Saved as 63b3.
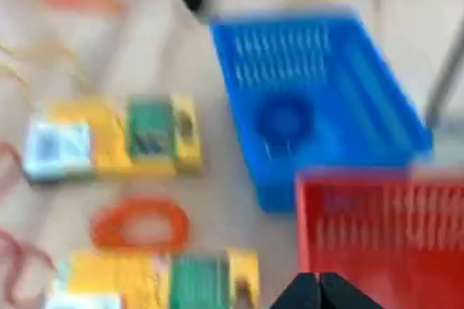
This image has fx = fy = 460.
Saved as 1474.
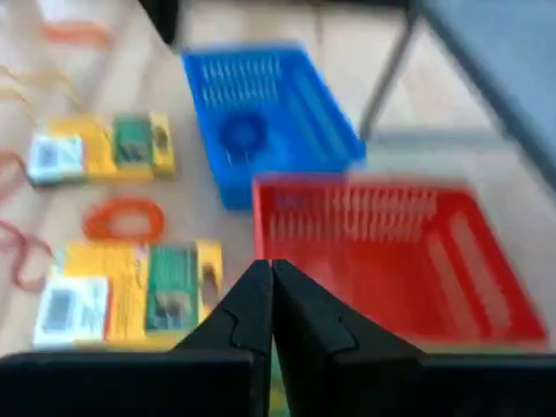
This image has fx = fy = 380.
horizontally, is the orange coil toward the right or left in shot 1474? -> left
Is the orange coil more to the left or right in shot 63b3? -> left
